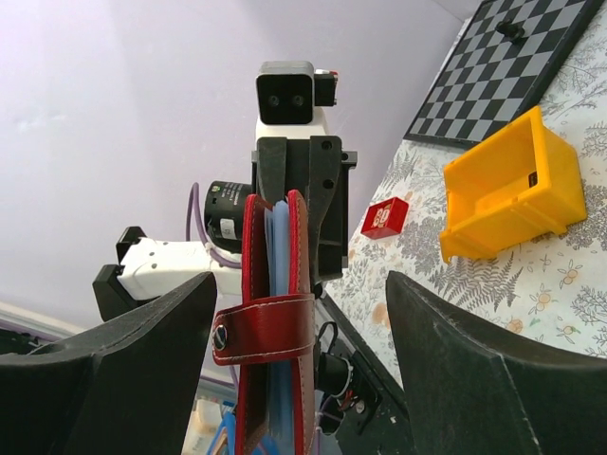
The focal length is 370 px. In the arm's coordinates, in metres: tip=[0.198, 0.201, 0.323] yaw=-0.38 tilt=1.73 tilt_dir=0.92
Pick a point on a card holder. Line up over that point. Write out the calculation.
Card holder: at (266, 331)
Where the gripper would land: (302, 281)
Gap right in the image ≈ -0.007 m
Gap up in the image ≈ -0.025 m
Image right, in the arm's axes = (cos(yaw), sin(yaw)) = (cos(-0.38), sin(-0.38)) = (0.929, -0.371)
Image up, in the arm's axes = (-sin(yaw), cos(yaw)) = (0.371, 0.929)
Move = gap right × image right + gap up × image up = -0.007 × (0.929, -0.371) + (-0.025) × (0.371, 0.929) = (-0.016, -0.021) m
Goal = tip + move = (0.198, 0.201) + (-0.016, -0.021) = (0.182, 0.180) m
Distance to move = √((-0.016)² + (-0.021)²) = 0.026 m
Lined up before the move (within 0.02 m)? 0.026 ≥ 0.02, so no
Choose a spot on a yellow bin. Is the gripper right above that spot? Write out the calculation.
Yellow bin: at (541, 198)
Where the gripper would land: (302, 281)
Gap right in the image ≈ 0.064 m
Gap up in the image ≈ 0.210 m
Image right, in the arm's axes = (cos(yaw), sin(yaw)) = (cos(-0.38), sin(-0.38)) = (0.929, -0.371)
Image up, in the arm's axes = (-sin(yaw), cos(yaw)) = (0.371, 0.929)
Move = gap right × image right + gap up × image up = 0.064 × (0.929, -0.371) + 0.210 × (0.371, 0.929) = (0.137, 0.171) m
Goal = tip + move = (0.198, 0.201) + (0.137, 0.171) = (0.335, 0.372) m
Distance to move = √(0.137² + 0.171²) = 0.219 m
Lined up (within 0.02 m)? 0.219 ≥ 0.02, so no
